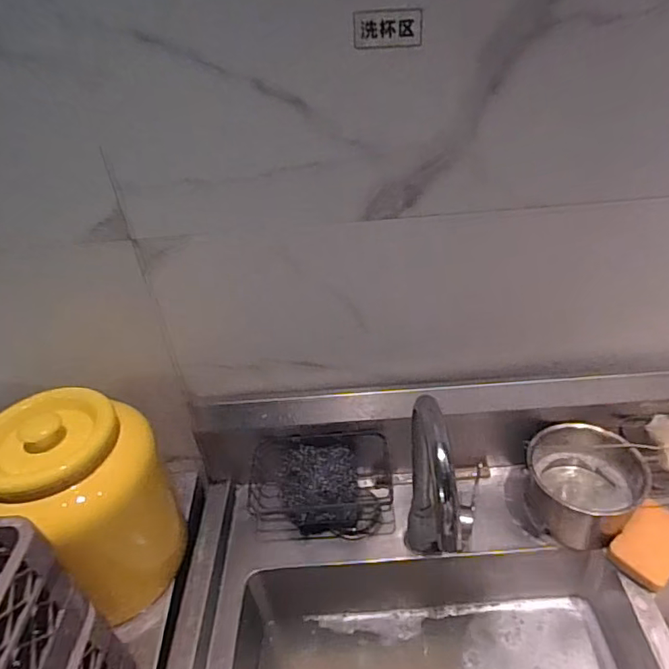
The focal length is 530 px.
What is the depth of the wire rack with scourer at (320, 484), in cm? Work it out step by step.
Edges: (247, 484), (392, 484)
Real size ≈ 21.4 cm
Apparent size = 392 - 247 = 145 px
Depth = focal length * real size / apparent size = 530 * 21.4 / 145 = 78.2 cm
